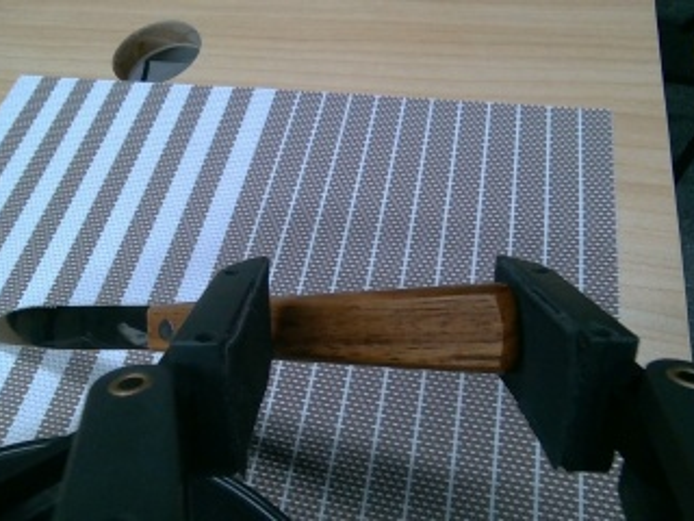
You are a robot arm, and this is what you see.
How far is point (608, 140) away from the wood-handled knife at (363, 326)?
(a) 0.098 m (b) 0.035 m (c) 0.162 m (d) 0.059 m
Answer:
(c) 0.162 m
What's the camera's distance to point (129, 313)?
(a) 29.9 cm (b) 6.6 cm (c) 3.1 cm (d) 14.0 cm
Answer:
(d) 14.0 cm
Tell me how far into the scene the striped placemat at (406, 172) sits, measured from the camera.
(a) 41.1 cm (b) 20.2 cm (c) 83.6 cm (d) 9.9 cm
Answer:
(b) 20.2 cm
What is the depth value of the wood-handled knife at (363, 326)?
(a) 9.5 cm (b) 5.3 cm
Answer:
(a) 9.5 cm
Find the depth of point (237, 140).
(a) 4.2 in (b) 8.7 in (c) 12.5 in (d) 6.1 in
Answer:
(b) 8.7 in
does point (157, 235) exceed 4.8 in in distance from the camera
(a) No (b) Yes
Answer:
(b) Yes
